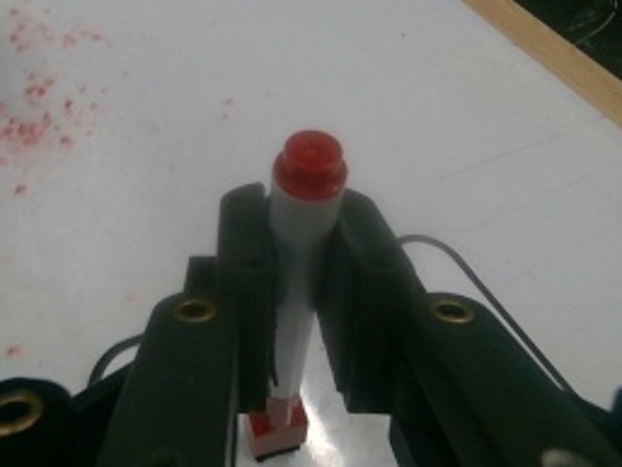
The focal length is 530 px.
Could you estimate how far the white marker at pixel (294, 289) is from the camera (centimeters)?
9.8 centimetres

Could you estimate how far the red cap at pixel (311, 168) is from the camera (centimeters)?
8.3 centimetres

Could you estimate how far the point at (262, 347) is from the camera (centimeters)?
8.2 centimetres

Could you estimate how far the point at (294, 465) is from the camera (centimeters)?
16.2 centimetres

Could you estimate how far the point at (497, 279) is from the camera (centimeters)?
23.9 centimetres

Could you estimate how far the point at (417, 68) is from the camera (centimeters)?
32.7 centimetres

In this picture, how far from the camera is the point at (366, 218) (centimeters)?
9.3 centimetres

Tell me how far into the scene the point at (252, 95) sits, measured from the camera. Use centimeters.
26.8 centimetres

